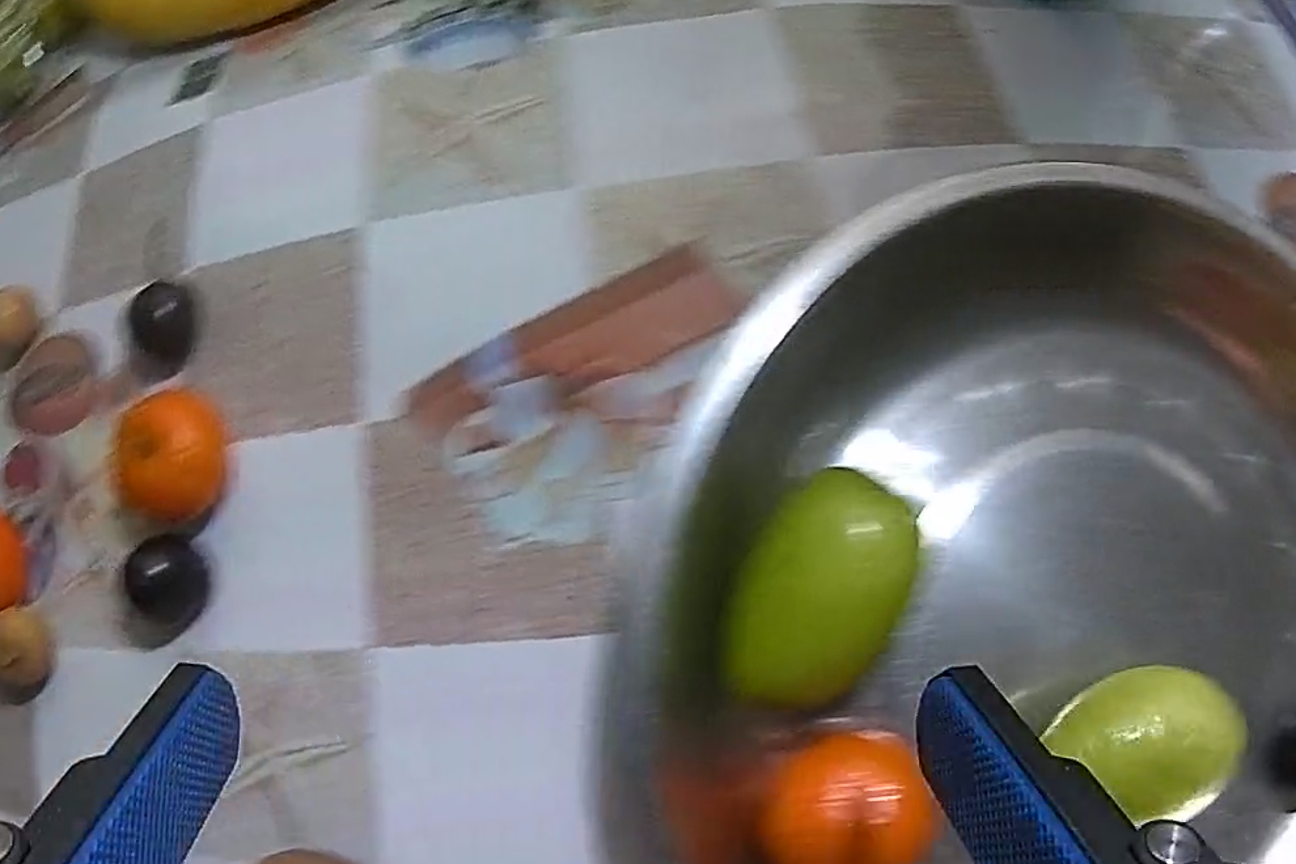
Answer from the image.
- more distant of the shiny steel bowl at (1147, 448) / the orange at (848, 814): The shiny steel bowl.
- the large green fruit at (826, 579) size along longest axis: 5.1 centimeters.
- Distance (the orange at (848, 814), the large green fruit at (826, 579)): 5.0 centimeters.
